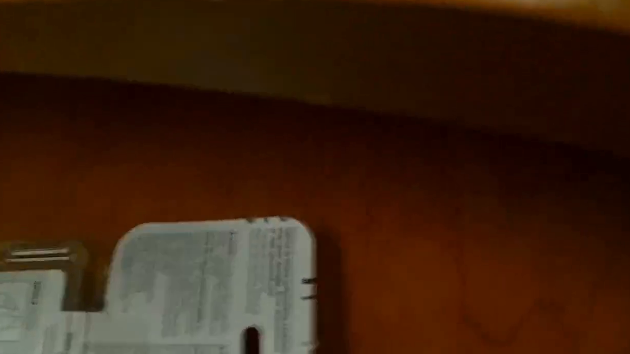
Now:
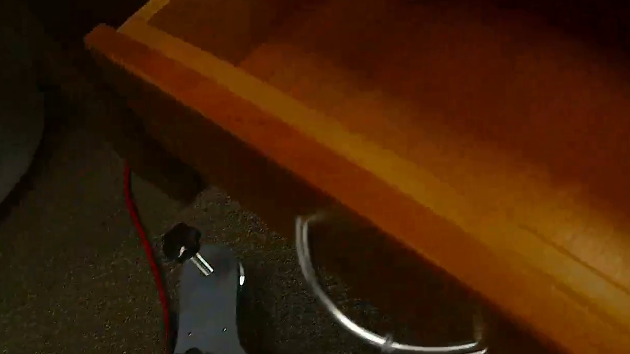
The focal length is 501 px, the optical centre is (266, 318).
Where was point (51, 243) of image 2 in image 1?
out of view
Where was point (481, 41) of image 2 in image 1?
[29, 178]
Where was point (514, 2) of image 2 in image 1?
[70, 88]
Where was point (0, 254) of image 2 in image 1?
out of view
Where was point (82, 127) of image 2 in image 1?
out of view
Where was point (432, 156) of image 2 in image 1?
out of view
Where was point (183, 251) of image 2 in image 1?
out of view
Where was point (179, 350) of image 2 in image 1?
out of view
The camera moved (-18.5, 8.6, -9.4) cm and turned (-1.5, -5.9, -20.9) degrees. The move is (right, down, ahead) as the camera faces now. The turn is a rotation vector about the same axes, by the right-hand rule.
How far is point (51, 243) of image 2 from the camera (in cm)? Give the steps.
Same point in image 1: out of view, so can't triangulate
Depth ≈ 108.2 cm
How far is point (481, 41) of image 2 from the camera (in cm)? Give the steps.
Same point in image 1: (29, 178)
Lens distortion: too large to triangulate
Depth ≈ 29.7 cm
